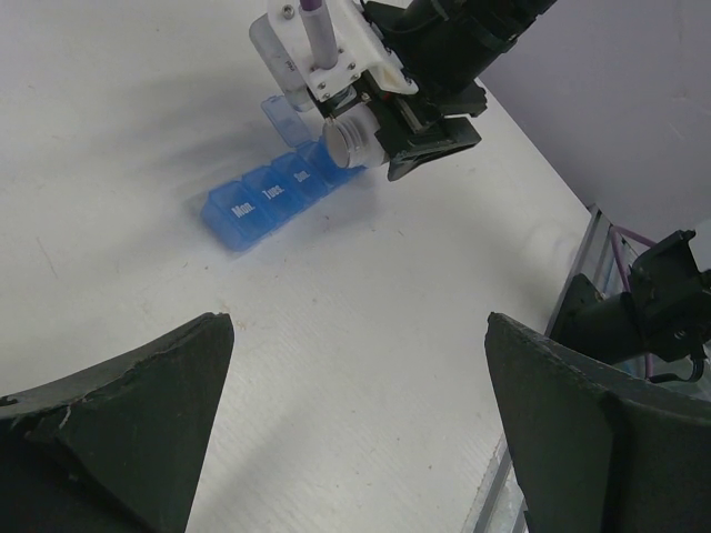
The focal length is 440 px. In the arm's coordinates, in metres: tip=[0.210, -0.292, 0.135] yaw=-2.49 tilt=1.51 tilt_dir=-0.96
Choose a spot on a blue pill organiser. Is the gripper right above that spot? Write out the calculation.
Blue pill organiser: at (256, 204)
Where the gripper would land: (237, 410)
Gap right in the image ≈ -0.018 m (as if seen from straight overhead; perspective puts the point's pixel right of the landing spot)
Gap up in the image ≈ 0.117 m
Image right, in the arm's axes = (cos(yaw), sin(yaw)) = (cos(-2.49), sin(-2.49)) = (-0.795, -0.606)
Image up, in the arm's axes = (-sin(yaw), cos(yaw)) = (0.606, -0.795)
Move = gap right × image right + gap up × image up = -0.018 × (-0.795, -0.606) + 0.117 × (0.606, -0.795) = (0.085, -0.082) m
Goal = tip + move = (0.210, -0.292) + (0.085, -0.082) = (0.295, -0.374) m
Distance to move = √(0.085² + (-0.082)²) = 0.118 m
Lined up (within 0.02 m)? 0.118 ≥ 0.02, so no
